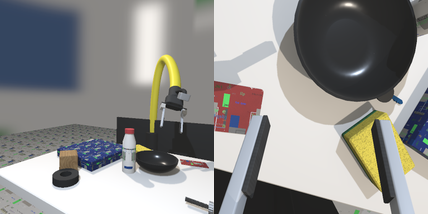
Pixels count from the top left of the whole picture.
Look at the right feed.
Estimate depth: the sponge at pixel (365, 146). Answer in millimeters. Looks like 229 mm.
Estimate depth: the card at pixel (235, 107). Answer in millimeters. Looks like 212 mm.
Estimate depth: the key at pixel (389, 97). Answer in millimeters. Looks like 257 mm.
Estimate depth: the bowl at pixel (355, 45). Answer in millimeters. Looks like 235 mm.
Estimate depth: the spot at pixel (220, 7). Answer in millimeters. Looks like 197 mm.
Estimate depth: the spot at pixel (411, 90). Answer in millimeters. Looks like 268 mm.
